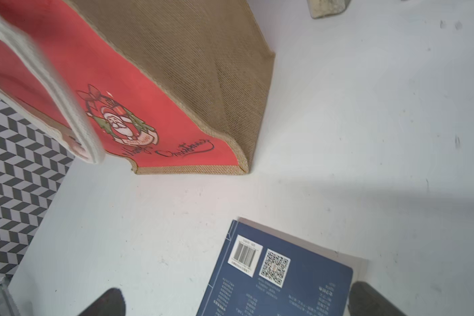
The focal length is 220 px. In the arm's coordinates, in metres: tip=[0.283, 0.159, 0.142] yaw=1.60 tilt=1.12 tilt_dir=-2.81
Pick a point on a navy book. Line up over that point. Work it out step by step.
Navy book: pixel (271, 315)
Where the gripper would land: (295, 310)
Gap right in the image ≈ -0.021 m
Gap up in the image ≈ -0.002 m
Image right, in the arm's axes = (cos(yaw), sin(yaw)) = (cos(1.60), sin(1.60)) = (-0.029, 1.000)
Image up, in the arm's axes = (-sin(yaw), cos(yaw)) = (-1.000, -0.029)
Move = gap right × image right + gap up × image up = -0.021 × (-0.029, 1.000) + (-0.002) × (-1.000, -0.029) = (0.003, -0.021) m
Goal = tip + move = (0.283, 0.159) + (0.003, -0.021) = (0.286, 0.138) m
Length of the move = √(0.003² + (-0.021)²) = 0.021 m
Lined up to begin with (within 0.02 m)? 0.021 ≥ 0.02, so no
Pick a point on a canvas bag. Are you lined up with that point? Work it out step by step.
Canvas bag: pixel (126, 53)
Where the gripper would land: (295, 310)
Gap right in the image ≈ -0.043 m
Gap up in the image ≈ 0.133 m
Image right, in the arm's axes = (cos(yaw), sin(yaw)) = (cos(1.60), sin(1.60)) = (-0.029, 1.000)
Image up, in the arm's axes = (-sin(yaw), cos(yaw)) = (-1.000, -0.029)
Move = gap right × image right + gap up × image up = -0.043 × (-0.029, 1.000) + 0.133 × (-1.000, -0.029) = (-0.132, -0.047) m
Goal = tip + move = (0.283, 0.159) + (-0.132, -0.047) = (0.151, 0.112) m
Length of the move = √((-0.132)² + (-0.047)²) = 0.140 m
Lined up (within 0.02 m)? 0.140 ≥ 0.02, so no
